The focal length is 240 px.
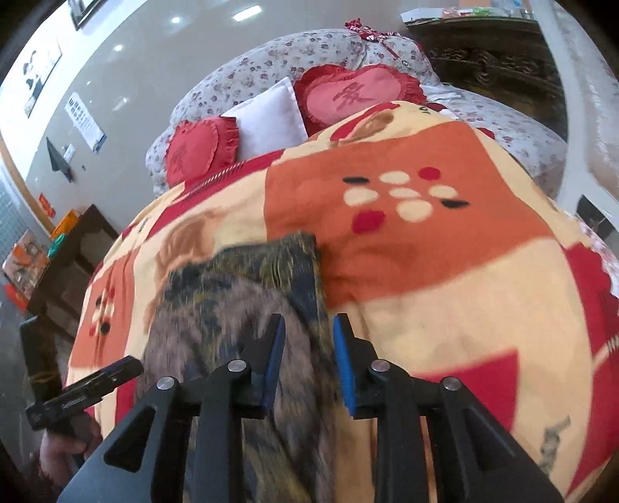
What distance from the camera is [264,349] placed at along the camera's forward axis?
0.089 metres

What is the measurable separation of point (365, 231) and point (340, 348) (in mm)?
165

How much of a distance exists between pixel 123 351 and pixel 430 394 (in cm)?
44.5

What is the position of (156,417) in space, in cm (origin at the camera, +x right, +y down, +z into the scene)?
(-4.6, 4.7, 4.8)

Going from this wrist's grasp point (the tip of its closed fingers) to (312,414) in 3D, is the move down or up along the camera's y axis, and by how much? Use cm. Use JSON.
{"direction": "down", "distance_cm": 6.9}

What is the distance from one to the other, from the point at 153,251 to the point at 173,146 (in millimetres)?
670

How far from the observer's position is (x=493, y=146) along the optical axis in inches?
10.24

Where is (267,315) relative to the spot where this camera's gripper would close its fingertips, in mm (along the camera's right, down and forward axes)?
(-38, 11, 67)

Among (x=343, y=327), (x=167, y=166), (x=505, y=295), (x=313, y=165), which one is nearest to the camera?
(x=343, y=327)

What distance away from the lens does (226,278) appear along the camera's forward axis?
248mm

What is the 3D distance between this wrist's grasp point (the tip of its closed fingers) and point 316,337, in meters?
0.049

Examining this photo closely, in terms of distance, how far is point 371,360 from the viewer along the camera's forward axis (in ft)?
0.267

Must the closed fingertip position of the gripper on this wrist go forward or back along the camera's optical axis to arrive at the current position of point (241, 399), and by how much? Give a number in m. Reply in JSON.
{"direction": "back", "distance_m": 0.064}

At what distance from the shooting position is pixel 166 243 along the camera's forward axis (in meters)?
0.341

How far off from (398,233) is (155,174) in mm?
1144

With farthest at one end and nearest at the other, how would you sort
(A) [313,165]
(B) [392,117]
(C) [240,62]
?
1. (C) [240,62]
2. (B) [392,117]
3. (A) [313,165]

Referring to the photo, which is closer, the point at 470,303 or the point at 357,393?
the point at 357,393

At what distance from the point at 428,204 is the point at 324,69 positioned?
786mm

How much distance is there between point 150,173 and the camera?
2.975 feet

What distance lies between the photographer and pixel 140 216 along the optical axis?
0.560 metres

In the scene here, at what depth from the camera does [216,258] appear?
26.9 centimetres

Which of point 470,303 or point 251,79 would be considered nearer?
point 470,303

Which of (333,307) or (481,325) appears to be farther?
(333,307)

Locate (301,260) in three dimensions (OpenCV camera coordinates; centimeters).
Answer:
(-0.8, 0.0, 23.0)

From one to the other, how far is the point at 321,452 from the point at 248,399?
4.20 inches

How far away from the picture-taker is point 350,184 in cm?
27.6

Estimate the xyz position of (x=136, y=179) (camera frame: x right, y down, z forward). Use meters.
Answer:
(-1.188, -0.550, 1.234)
